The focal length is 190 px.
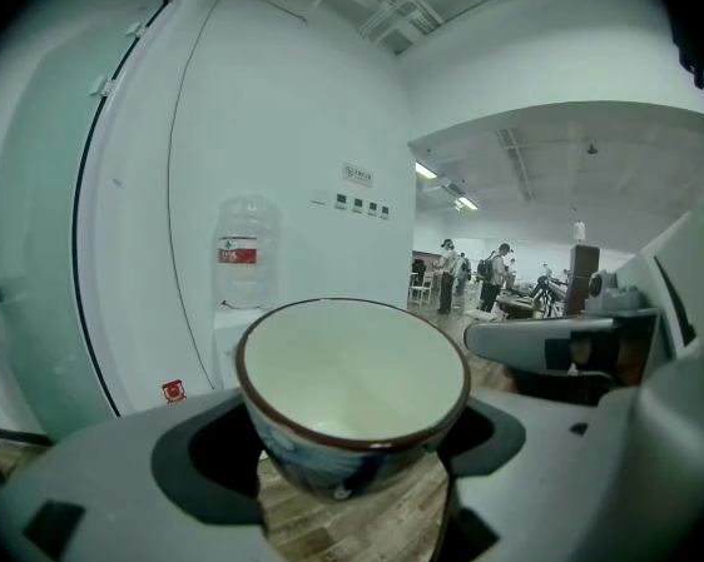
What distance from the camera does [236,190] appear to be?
77.8 cm

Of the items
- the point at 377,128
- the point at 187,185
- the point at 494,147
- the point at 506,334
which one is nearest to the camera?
the point at 506,334

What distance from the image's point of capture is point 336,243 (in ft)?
3.85

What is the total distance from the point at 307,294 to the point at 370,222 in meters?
0.68

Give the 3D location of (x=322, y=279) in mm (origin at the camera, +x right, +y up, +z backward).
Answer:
(-181, 8, -1150)

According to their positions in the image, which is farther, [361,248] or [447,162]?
[447,162]

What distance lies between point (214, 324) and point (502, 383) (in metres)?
2.35

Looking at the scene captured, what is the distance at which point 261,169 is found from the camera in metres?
0.83

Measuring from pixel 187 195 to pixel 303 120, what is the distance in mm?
764

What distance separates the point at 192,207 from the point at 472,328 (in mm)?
1040

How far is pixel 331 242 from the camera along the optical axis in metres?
1.15

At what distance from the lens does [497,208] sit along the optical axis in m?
4.70

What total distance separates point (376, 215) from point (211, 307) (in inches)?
46.92

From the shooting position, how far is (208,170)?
0.68 meters

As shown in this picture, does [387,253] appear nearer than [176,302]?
No

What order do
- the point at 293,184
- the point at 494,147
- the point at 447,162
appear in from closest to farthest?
the point at 293,184 → the point at 494,147 → the point at 447,162

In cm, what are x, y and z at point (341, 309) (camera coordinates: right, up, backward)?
(-0.6, -1.8, -11.4)

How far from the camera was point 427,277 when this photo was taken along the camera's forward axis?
183.46 inches

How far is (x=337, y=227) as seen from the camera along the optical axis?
3.817 feet

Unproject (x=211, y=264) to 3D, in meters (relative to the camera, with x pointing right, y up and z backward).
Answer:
(-0.658, 0.082, -0.761)

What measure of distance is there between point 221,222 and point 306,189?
527 mm

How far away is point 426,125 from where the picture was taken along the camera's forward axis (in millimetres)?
1290

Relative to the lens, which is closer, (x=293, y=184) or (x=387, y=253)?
(x=293, y=184)
